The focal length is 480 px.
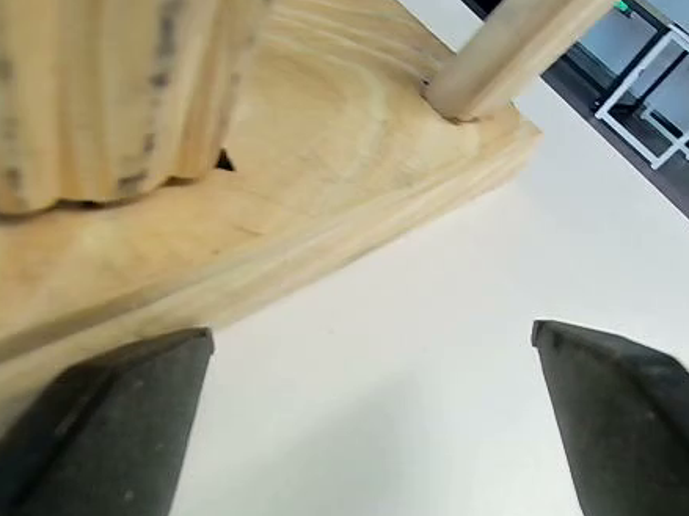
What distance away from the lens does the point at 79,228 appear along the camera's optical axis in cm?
9.4

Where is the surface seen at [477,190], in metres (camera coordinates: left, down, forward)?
(-0.061, -0.030, 0.213)

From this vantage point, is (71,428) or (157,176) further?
(157,176)

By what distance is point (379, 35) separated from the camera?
0.221 meters

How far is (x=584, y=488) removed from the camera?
0.076 metres

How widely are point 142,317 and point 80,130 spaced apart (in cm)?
3.3

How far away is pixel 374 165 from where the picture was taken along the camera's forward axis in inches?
6.01

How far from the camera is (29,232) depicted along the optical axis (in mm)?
90

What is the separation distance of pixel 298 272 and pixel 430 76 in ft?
0.437

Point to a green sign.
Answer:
(623,5)

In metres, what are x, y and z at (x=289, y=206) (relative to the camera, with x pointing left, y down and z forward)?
(0.014, -0.013, 0.123)

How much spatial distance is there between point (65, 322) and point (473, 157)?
0.153 metres

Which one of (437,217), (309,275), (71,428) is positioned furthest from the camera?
(437,217)

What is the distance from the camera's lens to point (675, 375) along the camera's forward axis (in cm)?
6.2

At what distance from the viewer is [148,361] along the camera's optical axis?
0.246 ft

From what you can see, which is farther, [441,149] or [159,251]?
[441,149]

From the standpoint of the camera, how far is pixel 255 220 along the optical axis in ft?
0.376

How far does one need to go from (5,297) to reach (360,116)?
0.390 ft
